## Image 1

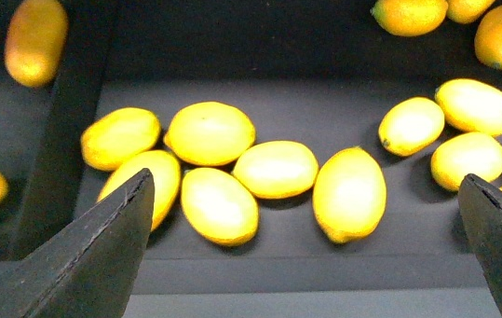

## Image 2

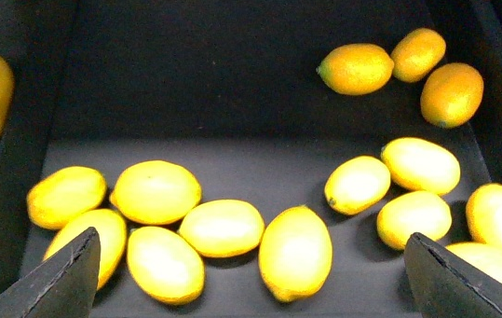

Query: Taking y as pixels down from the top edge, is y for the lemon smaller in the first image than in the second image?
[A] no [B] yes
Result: [B] yes
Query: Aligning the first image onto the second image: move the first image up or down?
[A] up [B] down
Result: [B] down
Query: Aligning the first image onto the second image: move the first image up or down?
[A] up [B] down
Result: [B] down
